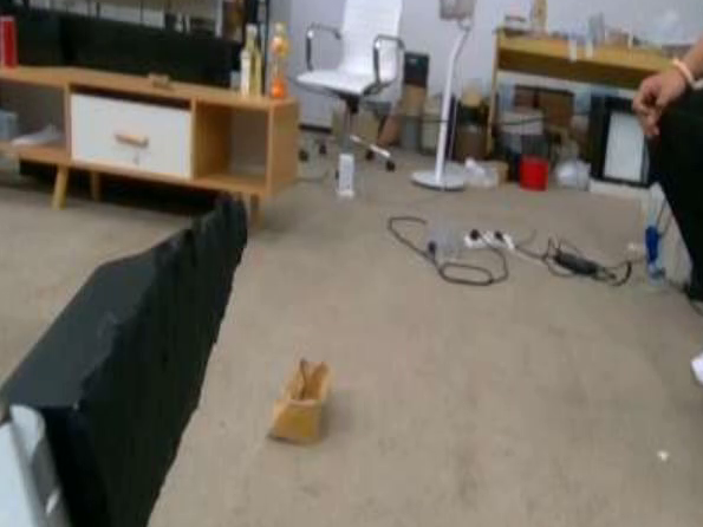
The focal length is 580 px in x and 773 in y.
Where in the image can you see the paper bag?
(303,401)

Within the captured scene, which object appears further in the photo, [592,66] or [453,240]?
[592,66]

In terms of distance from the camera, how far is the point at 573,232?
268.3cm

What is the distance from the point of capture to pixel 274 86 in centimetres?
216.2

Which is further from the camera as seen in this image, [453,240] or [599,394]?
[453,240]

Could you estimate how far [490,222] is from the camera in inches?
106.66

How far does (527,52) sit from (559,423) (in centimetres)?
302.6

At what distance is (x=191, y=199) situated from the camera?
2.490 meters

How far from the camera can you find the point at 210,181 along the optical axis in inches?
82.56

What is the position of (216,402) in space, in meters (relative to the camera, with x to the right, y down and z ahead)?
(-0.263, 0.208, 1.228)

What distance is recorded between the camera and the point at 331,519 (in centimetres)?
95.2

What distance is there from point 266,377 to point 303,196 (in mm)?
1542

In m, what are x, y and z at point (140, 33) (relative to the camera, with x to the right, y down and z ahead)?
(-0.795, -0.667, 2.303)

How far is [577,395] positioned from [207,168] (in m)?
1.426

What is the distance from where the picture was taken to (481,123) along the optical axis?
3952 millimetres

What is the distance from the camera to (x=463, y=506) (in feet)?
3.241

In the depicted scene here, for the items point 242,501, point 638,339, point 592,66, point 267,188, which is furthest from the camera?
point 592,66

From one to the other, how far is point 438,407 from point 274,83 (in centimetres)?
126.8
